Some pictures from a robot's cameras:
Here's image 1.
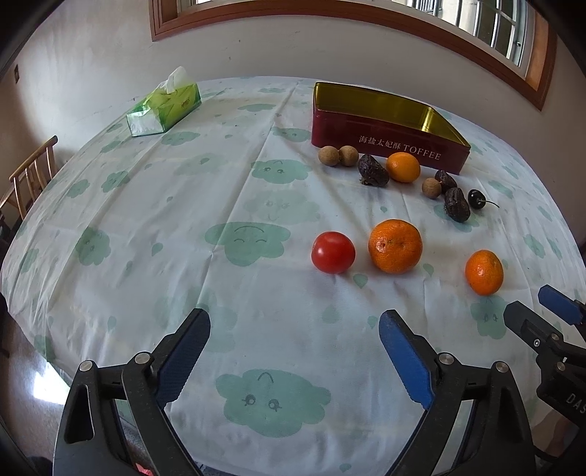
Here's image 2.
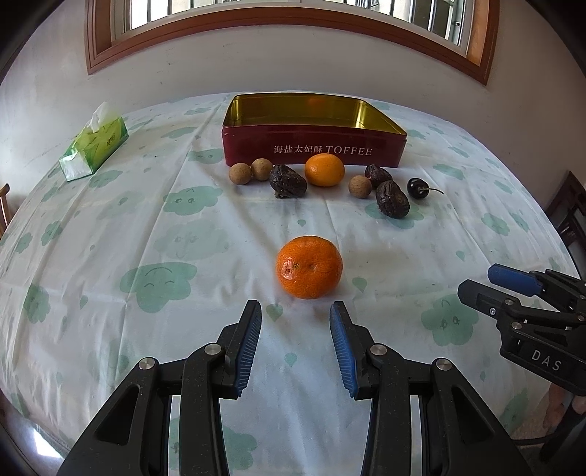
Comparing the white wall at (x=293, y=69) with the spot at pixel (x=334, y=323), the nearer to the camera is the spot at pixel (x=334, y=323).
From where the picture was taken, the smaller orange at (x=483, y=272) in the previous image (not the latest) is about 5.5 inches away.
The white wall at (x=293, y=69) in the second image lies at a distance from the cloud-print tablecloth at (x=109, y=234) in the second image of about 26.7 inches.
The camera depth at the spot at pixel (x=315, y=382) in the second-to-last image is 4.8 inches.
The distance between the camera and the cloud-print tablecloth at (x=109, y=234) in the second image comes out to 6.9 inches.
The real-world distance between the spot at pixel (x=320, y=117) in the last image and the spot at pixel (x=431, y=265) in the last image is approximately 13.2 inches.
